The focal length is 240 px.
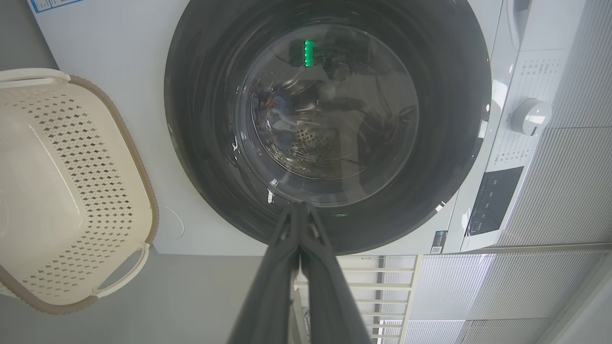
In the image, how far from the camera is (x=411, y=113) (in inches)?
14.31

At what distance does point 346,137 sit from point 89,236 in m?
0.50

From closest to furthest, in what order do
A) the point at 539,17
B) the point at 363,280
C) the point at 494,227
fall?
the point at 539,17, the point at 494,227, the point at 363,280

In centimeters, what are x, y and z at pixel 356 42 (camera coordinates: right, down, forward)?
(7.4, -18.2, 33.7)

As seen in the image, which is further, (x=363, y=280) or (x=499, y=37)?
(x=363, y=280)

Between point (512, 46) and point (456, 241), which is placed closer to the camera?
point (512, 46)

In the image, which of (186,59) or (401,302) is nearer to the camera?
(186,59)

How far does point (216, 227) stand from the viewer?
0.51 m

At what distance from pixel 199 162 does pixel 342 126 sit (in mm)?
244

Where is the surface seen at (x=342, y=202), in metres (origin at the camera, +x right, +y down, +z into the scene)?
(0.066, 0.067, 0.425)

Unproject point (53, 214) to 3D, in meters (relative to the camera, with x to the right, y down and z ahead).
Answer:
(-0.437, 0.084, 0.376)

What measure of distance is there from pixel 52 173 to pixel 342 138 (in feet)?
1.67

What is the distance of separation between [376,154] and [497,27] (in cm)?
23.4

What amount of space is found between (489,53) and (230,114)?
0.38 meters

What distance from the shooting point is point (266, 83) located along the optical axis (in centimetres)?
37.0

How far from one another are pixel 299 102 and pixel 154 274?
22.99 inches

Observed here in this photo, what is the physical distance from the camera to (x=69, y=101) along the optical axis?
335mm

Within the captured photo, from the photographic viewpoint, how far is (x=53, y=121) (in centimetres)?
35.6

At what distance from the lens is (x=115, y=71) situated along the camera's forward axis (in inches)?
14.68

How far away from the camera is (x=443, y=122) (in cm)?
33.0

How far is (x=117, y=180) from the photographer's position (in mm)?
409

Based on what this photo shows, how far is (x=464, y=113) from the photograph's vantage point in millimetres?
315

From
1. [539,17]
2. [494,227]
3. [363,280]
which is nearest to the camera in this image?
[539,17]
